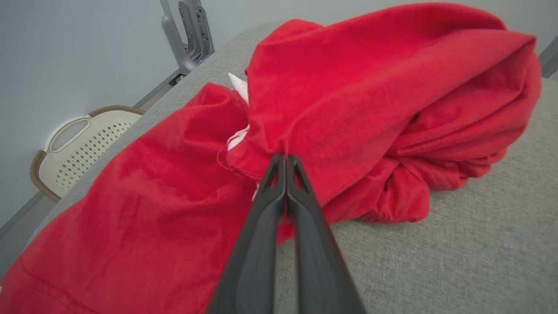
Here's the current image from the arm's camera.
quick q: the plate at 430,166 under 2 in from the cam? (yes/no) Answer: The camera can't see the plate from here.
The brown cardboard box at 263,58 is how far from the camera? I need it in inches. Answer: I'd need a view that shows the brown cardboard box, and this one doesn't.
Give me the depth of the garment at 348,87. I need it in inches. Answer: around 4.5 in
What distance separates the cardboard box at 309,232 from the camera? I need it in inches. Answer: I can't answer that: there isn't a cardboard box in the photo.
